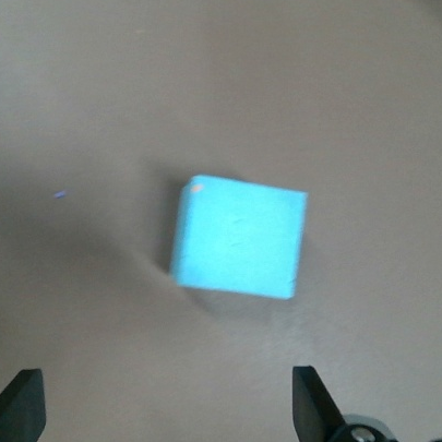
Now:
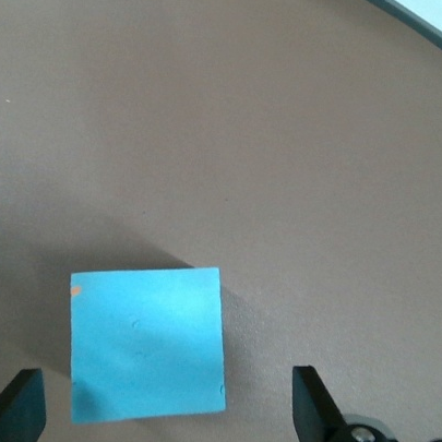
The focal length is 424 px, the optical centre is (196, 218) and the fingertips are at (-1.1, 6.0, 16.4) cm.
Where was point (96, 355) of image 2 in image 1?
[203, 238]
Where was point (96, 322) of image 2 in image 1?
[209, 215]
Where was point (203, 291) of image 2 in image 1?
[290, 209]
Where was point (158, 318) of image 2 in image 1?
[254, 221]
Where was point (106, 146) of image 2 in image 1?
[214, 85]
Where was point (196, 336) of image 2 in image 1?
[279, 241]
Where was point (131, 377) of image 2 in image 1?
[226, 259]
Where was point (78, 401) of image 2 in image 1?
[184, 268]
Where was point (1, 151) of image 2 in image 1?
[128, 73]
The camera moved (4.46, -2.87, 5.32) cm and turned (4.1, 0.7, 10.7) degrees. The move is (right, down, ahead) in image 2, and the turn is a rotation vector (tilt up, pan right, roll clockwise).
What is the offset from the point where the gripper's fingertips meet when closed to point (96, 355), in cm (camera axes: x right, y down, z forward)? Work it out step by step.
Match in image 1: (203, 238)
Lens distortion: small
Corrected for the turn = (203, 238) rotated by (-4.1, -0.7, -10.7) degrees = (204, 267)
Parallax in x = 204 − 96 = 108 px
Pixels from centre = 204 − 196 = 8 px
Depth = (focal length × move right − pixels from centre × move ahead) ÷ parallax = (424 × 4.46 − 8 × 5.32) ÷ 108 = (1891.04 − 42.56) ÷ 108 = 1848.48 ÷ 108 = 17.1 cm
Right of the camera = (x − centre x) × depth ÷ focal length = (96 − 196) × 17.1 ÷ 424 = -4.0 cm
Down from the camera = (y − centre y) × depth ÷ focal length = (355 − 218) × 17.1 ÷ 424 = 5.5 cm
From the fingertips = (right, down, depth) − fingertips = (-4.0, 5.5, 17.1) − (-1.1, 6.0, 16.4) = (-2.9, -0.5, 0.7) cm
Between the fingers? maybe
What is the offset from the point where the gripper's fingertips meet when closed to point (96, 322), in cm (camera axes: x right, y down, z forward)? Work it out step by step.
Match in image 1: (209, 215)
Lens distortion: small
Corrected for the turn = (209, 215) rotated by (-4.1, -0.7, -10.7) degrees = (206, 243)
Parallax in x = 206 − 96 = 110 px
Pixels from centre = 206 − 196 = 10 px
Depth = (focal length × move right − pixels from centre × move ahead) ÷ parallax = (424 × 4.46 − 10 × 5.32) ÷ 110 = (1891.04 − 53.2) ÷ 110 = 1837.84 ÷ 110 = 16.7 cm
Right of the camera = (x − centre x) × depth ÷ focal length = (96 − 196) × 16.7 ÷ 424 = -3.9 cm
Down from the camera = (y − centre y) × depth ÷ focal length = (322 − 218) × 16.7 ÷ 424 = 4.1 cm
From the fingertips = (right, down, depth) − fingertips = (-3.9, 4.1, 16.7) − (-1.1, 6.0, 16.4) = (-2.8, -1.9, 0.3) cm
Between the fingers? no
